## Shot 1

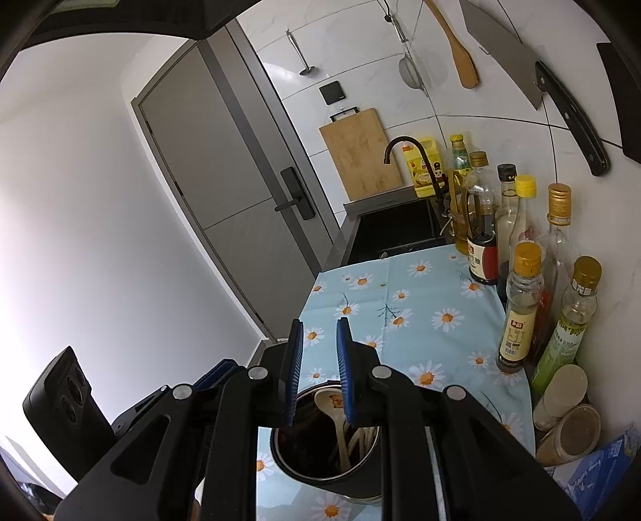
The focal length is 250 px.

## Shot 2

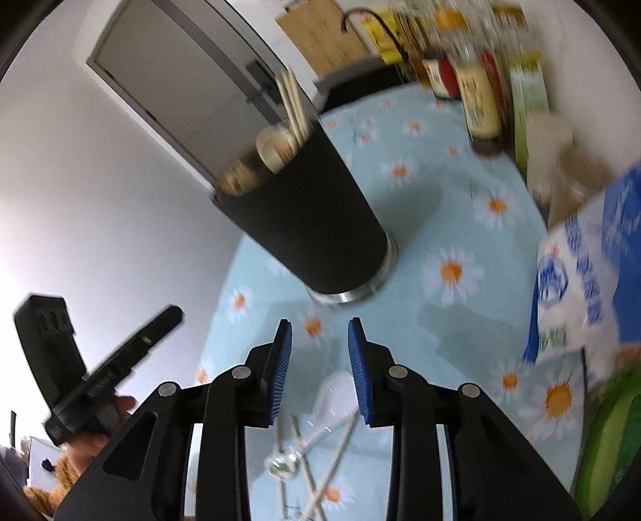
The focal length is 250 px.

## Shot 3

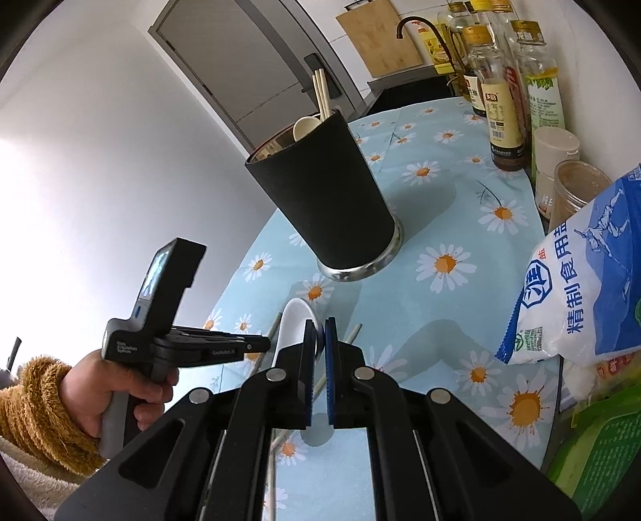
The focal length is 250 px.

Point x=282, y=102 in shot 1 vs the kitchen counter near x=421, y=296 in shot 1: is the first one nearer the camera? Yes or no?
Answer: No
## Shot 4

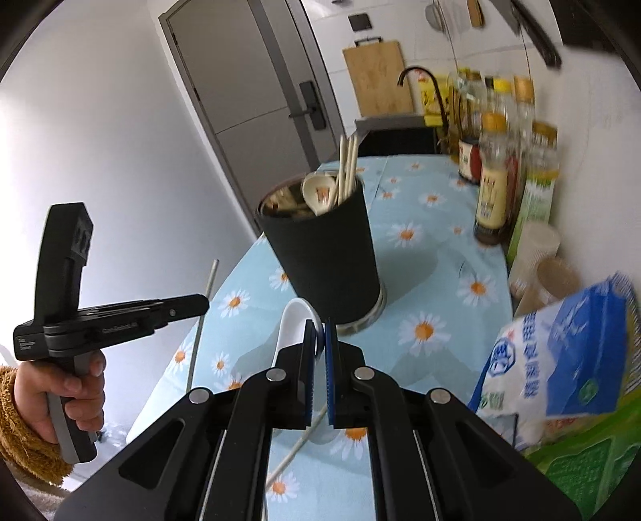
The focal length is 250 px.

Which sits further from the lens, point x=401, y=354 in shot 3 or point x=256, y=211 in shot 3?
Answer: point x=256, y=211 in shot 3
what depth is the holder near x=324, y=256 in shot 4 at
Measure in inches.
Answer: 8.7
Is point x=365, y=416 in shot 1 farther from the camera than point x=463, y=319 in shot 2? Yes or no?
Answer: No
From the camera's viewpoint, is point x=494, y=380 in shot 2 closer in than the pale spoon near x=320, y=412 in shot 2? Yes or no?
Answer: Yes
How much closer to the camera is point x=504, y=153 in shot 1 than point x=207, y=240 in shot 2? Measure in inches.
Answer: 48.7
